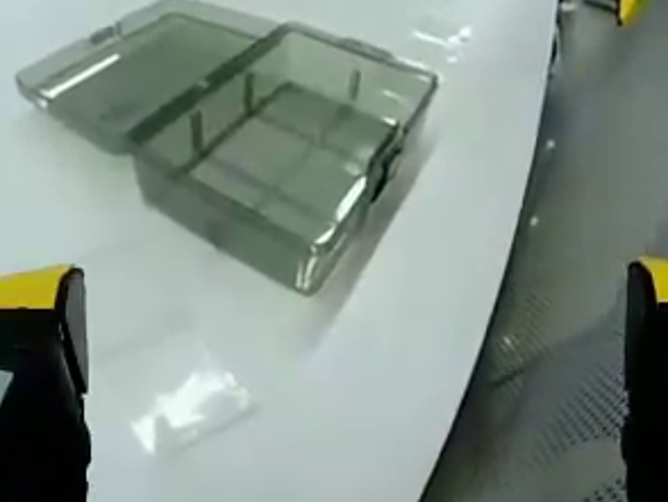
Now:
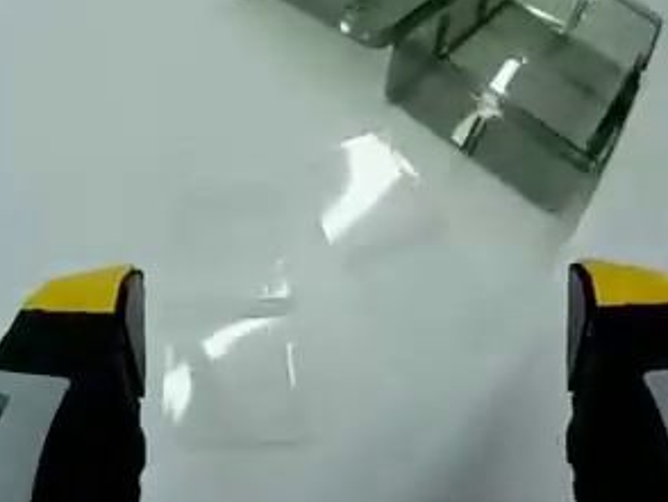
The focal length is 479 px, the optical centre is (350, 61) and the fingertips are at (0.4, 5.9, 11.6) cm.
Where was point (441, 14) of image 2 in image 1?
[191, 113]
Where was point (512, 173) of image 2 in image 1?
[267, 261]
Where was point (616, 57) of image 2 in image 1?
[388, 124]
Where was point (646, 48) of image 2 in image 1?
[411, 111]
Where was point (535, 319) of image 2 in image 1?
[291, 404]
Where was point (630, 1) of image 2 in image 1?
[400, 64]
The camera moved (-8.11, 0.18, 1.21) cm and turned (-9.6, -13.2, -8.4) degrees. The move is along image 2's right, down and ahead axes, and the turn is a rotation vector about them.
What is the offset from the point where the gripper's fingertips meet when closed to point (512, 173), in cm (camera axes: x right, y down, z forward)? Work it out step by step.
Same point in image 1: (267, 261)
Lens distortion: too large to triangulate
Depth ~ 21.8 cm
Right of the camera ~ 7.8 cm
Down from the camera ~ 5.4 cm
Offset = (right, down, depth) - fingertips = (7.8, 5.4, 21.8) - (0.4, 5.9, 11.6) = (7.4, -0.5, 10.2) cm
Is that point where the fingertips would close? no
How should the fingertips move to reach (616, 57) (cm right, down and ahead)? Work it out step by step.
Same point in image 1: (388, 124)
Lens distortion: too large to triangulate
Depth ~ 29.5 cm
Right of the camera ~ 18.4 cm
Down from the camera ~ -0.2 cm
Offset = (right, down, depth) - fingertips = (18.4, -0.2, 29.5) - (0.4, 5.9, 11.6) = (18.0, -6.1, 17.9) cm
Is that point where the fingertips would close? no
